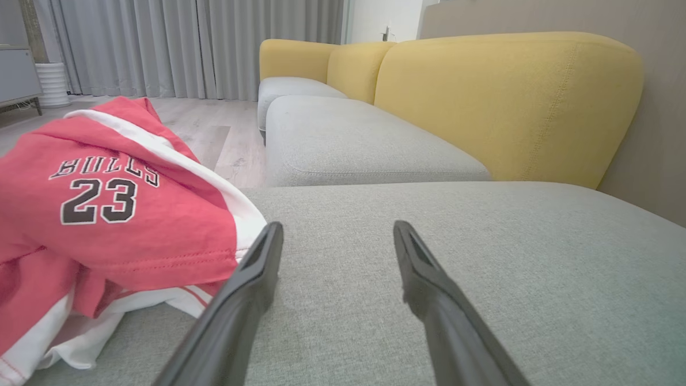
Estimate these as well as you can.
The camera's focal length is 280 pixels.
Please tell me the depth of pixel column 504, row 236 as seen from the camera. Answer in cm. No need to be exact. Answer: roughly 33 centimetres
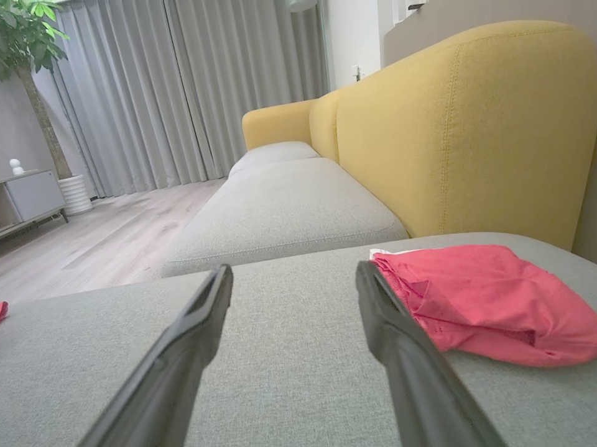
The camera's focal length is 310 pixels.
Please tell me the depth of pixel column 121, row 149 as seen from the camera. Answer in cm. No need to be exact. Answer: roughly 358 centimetres
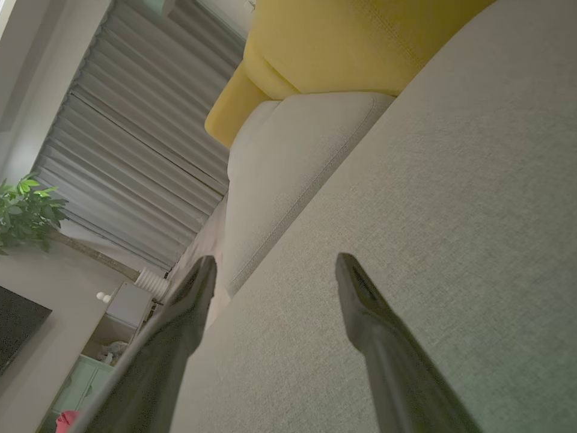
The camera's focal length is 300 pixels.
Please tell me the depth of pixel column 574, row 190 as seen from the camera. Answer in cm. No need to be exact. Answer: roughly 16 centimetres
